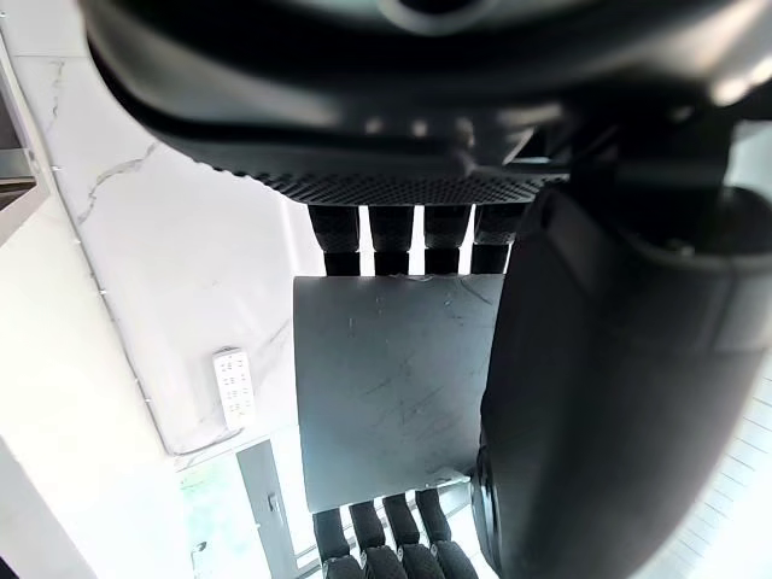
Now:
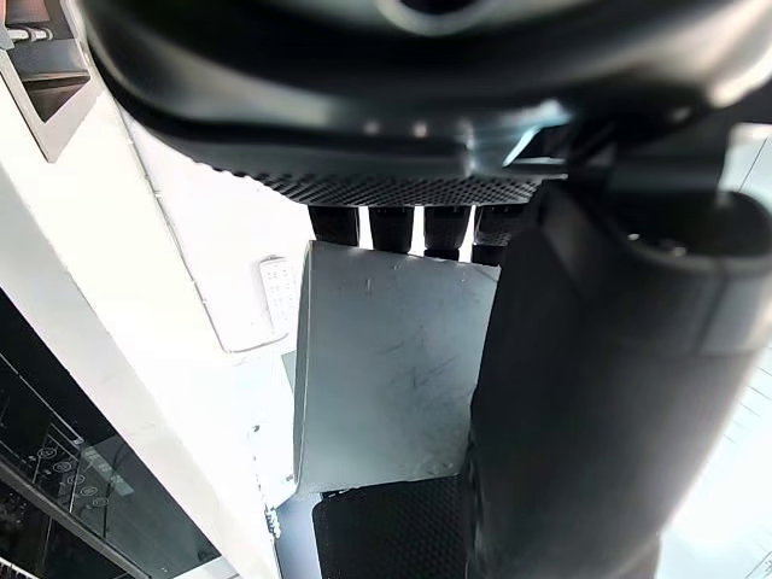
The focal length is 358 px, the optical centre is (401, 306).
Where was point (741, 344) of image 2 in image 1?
on the gripper
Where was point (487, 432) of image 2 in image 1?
on the gripper
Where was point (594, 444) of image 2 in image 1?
on the gripper
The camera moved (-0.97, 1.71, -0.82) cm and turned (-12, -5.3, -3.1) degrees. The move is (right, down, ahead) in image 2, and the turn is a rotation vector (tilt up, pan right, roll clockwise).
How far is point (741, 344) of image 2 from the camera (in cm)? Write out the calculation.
Same point in image 1: it moves with the camera, so can't triangulate
Estimated depth: about 4.1 cm
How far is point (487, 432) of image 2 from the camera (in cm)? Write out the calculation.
Same point in image 1: it moves with the camera, so can't triangulate
Estimated depth: about 6.9 cm
